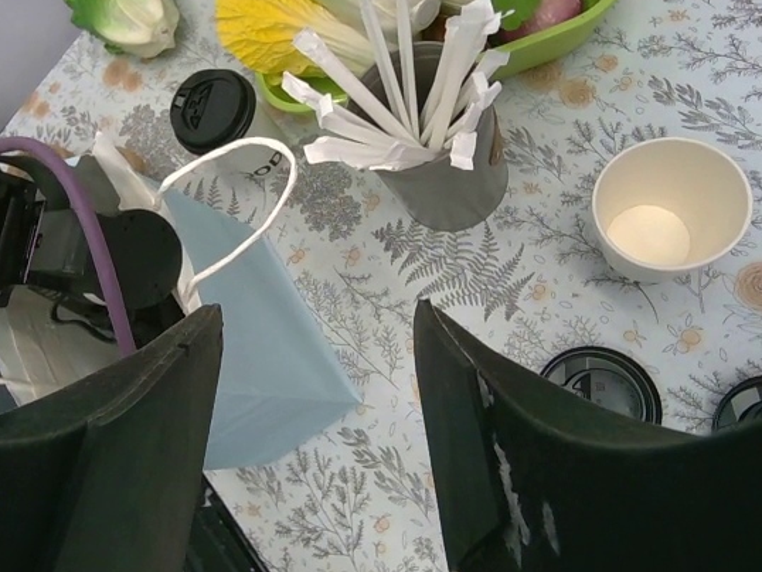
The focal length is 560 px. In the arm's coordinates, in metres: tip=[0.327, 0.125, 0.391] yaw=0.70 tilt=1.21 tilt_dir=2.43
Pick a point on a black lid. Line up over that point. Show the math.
Black lid: at (211, 112)
Spot straight below the gripper: (489, 391)
Offset right in the image ≈ -0.220 m
Offset up in the image ≈ 0.254 m
Image right, in the arm's axes = (cos(yaw), sin(yaw)) = (cos(0.70), sin(0.70)) = (0.765, 0.644)
Image up, in the arm's axes = (-sin(yaw), cos(yaw)) = (-0.644, 0.765)
Move = offset right * image right + offset up * image up = -0.220 * (0.765, 0.644) + 0.254 * (-0.644, 0.765) = (-0.332, 0.053) m
Target = tip + move = (0.327, 0.125) + (-0.332, 0.053) = (-0.005, 0.178) m
Length of the move = sqrt((-0.332)^2 + 0.053^2) = 0.336 m
Lined up already (within 0.02 m)? 0.336 >= 0.02, so no
